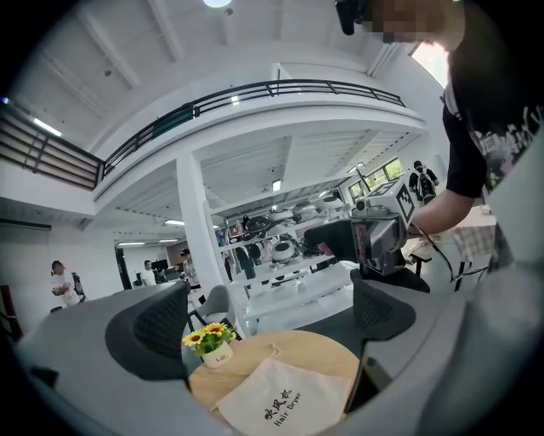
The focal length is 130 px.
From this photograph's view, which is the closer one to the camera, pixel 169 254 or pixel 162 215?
pixel 162 215

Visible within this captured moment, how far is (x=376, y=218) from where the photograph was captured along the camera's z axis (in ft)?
0.57

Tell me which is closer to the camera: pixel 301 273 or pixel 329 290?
pixel 329 290

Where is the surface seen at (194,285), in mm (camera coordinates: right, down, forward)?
(-1640, 1357, 2218)

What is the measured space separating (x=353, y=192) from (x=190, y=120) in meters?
6.66

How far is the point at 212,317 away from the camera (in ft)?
3.42

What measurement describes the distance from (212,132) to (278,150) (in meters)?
1.25

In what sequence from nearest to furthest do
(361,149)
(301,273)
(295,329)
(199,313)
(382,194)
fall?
(382,194) → (199,313) → (295,329) → (301,273) → (361,149)

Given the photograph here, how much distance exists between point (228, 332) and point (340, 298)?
72.71 inches

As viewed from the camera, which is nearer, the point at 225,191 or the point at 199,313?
the point at 199,313

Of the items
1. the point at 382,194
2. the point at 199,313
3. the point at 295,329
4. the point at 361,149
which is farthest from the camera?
the point at 361,149

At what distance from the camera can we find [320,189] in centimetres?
194.1

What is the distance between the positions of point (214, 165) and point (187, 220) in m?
1.32

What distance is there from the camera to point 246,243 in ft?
4.33

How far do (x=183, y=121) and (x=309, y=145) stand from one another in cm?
231.1

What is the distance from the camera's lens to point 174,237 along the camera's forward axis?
16.395 ft

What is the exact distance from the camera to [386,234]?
125 millimetres

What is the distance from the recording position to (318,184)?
144.2 cm

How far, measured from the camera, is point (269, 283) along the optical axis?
6.259 feet

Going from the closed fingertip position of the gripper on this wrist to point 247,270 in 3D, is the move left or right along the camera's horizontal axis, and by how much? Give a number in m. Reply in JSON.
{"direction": "left", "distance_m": 0.297}

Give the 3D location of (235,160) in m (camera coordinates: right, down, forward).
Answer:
(-0.709, -1.070, 2.153)

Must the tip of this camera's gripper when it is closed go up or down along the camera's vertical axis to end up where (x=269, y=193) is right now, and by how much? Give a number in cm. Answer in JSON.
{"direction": "up", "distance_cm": 33.6}

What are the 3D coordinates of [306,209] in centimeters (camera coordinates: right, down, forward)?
(37.9, -12.4, 148.4)

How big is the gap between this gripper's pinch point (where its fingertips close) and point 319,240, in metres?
0.16

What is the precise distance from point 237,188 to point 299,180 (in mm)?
1933

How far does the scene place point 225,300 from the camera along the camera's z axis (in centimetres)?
103.9

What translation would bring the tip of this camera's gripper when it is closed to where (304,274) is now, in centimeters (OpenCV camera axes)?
(50.4, 87.2, 192.4)
